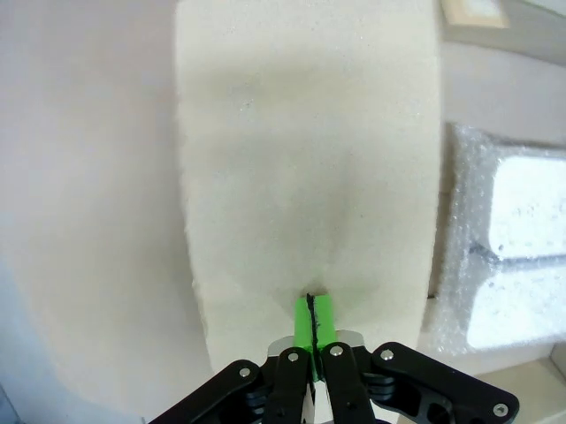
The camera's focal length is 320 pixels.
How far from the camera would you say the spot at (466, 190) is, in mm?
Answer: Around 235 mm.
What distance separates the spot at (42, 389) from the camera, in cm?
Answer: Looks like 39.8 cm.
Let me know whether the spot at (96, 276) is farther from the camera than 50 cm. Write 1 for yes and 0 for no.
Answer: 0
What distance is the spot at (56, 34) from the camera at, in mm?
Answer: The camera is 225 mm from the spot at (56, 34).
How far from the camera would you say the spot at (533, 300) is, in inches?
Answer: About 7.2 in from the camera.
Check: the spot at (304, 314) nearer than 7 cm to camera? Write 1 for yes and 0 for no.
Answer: 0
